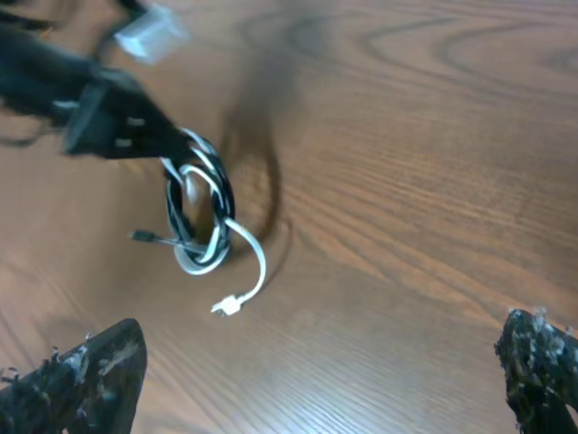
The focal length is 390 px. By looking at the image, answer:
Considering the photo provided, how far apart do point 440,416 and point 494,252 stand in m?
0.131

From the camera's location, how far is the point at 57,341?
478 millimetres

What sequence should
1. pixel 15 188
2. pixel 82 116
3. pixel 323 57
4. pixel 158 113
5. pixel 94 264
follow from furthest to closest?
pixel 15 188 → pixel 94 264 → pixel 323 57 → pixel 158 113 → pixel 82 116

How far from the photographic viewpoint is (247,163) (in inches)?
17.75

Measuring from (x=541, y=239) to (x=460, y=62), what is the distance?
0.640 ft

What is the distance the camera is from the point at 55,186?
602mm

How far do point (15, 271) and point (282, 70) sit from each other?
1.517ft

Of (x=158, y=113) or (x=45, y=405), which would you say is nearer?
(x=45, y=405)

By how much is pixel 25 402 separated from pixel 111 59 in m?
0.726

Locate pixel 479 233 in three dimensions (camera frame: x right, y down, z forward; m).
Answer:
(0.157, 0.013, 0.311)

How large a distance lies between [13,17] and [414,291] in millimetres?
363

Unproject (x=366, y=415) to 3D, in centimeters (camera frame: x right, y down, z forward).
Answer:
(6.1, 15.4, 29.9)

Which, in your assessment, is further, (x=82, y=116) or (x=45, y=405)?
(x=82, y=116)

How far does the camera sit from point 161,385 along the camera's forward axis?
39.2 centimetres

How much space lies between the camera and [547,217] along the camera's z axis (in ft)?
0.961

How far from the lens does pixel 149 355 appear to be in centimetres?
41.2

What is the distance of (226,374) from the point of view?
14.36 inches

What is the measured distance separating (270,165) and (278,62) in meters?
0.150

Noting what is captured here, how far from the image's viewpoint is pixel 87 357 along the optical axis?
8.1 centimetres

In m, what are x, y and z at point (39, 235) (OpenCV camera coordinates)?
(-0.353, 0.026, 0.574)

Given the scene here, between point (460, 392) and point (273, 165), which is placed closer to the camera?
point (460, 392)

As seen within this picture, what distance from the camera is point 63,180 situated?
0.601m

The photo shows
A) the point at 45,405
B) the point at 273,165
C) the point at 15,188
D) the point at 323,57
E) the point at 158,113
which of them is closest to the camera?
the point at 45,405
